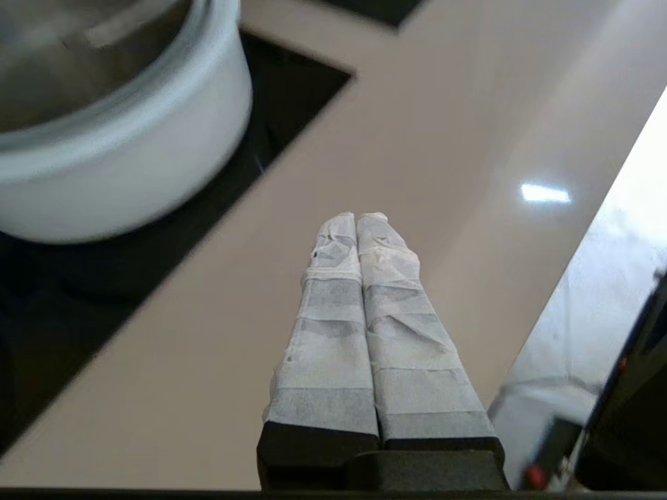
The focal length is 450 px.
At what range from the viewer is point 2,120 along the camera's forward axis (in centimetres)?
47.6

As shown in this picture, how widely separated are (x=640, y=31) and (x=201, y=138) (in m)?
0.48

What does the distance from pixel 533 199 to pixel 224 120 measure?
283mm

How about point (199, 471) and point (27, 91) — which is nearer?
point (199, 471)

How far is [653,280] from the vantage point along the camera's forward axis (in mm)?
455

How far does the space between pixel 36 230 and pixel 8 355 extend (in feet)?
0.35

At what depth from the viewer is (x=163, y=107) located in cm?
32.6

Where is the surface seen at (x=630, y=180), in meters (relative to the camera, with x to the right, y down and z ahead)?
(0.293, -0.068, 0.453)

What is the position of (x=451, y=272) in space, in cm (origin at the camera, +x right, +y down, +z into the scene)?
(9.7, 1.9, 37.4)

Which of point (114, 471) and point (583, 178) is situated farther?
point (583, 178)

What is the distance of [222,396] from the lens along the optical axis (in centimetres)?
33.9

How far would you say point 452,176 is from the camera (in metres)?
0.42

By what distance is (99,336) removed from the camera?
1.206 feet

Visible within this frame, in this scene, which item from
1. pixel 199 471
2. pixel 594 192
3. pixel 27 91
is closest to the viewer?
pixel 199 471

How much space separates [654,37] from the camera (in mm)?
488

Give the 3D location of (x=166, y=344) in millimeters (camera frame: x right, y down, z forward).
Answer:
(-136, 77, 362)

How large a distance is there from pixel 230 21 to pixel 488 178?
262mm

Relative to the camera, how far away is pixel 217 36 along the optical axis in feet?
1.18

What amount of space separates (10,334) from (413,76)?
1.503 feet

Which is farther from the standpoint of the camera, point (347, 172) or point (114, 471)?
point (347, 172)

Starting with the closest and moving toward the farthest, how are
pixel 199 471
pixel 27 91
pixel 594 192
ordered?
pixel 199 471 < pixel 594 192 < pixel 27 91

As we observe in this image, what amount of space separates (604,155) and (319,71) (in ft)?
0.98

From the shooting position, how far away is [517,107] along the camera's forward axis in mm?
455
